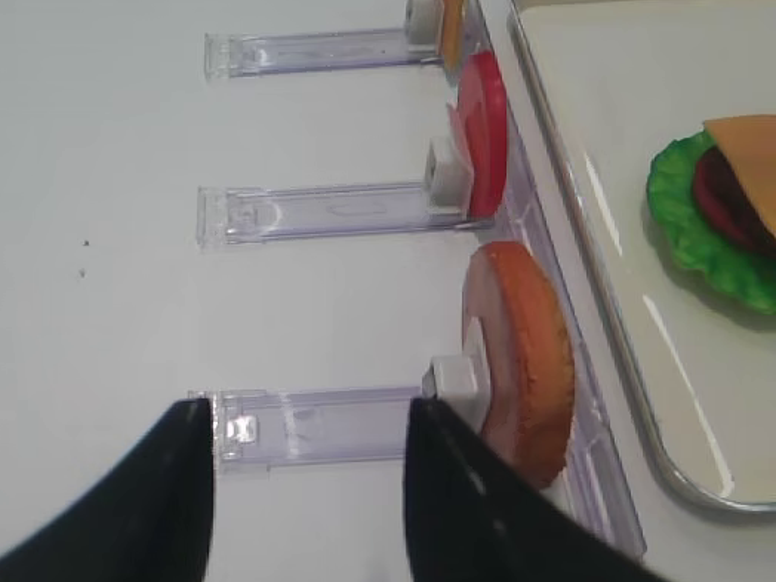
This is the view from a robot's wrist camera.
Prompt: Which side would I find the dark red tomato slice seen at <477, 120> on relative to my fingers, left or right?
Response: right

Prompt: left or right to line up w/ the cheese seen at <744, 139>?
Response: right

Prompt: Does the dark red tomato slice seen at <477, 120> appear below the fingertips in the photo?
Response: no

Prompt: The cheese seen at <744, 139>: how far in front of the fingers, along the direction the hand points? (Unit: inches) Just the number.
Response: 9.7

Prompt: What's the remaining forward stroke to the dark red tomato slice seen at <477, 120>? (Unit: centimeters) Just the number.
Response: 24.2

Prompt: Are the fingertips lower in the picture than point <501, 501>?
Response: no

